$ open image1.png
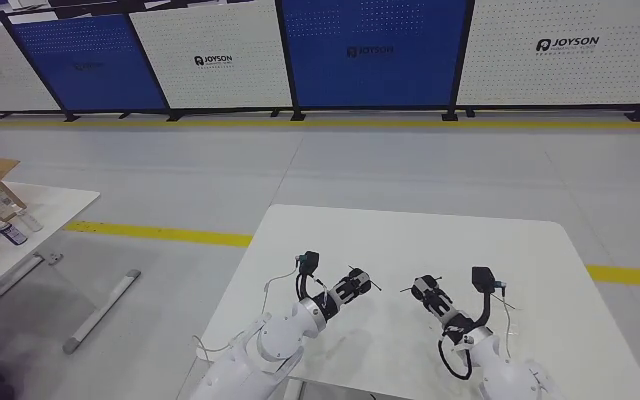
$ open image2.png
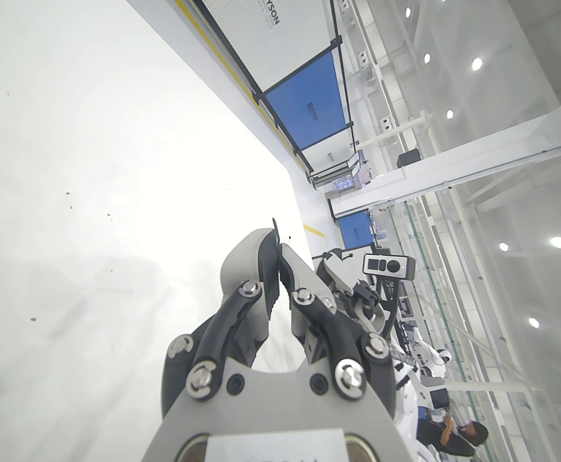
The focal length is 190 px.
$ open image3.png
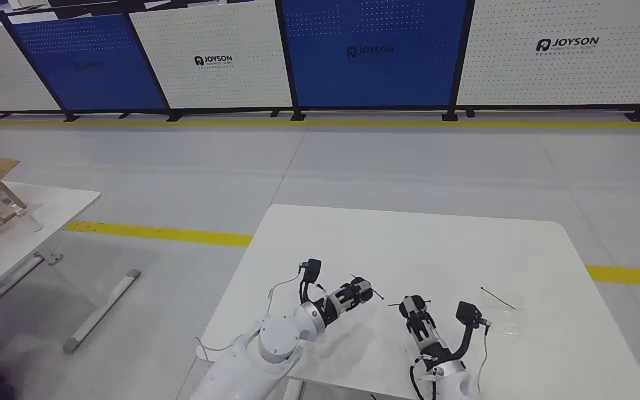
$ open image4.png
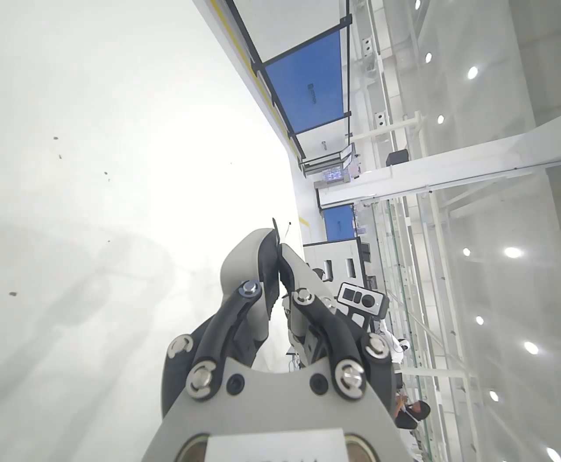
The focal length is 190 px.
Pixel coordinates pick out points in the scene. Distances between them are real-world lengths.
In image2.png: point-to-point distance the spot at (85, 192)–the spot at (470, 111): 481.1 cm
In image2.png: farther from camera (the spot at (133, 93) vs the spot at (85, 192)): the spot at (133, 93)
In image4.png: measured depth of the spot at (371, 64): 385.2 cm
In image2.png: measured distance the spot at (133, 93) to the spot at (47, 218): 17.3 cm
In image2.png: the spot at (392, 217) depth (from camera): 408.7 cm
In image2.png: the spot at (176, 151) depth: 25.8 cm
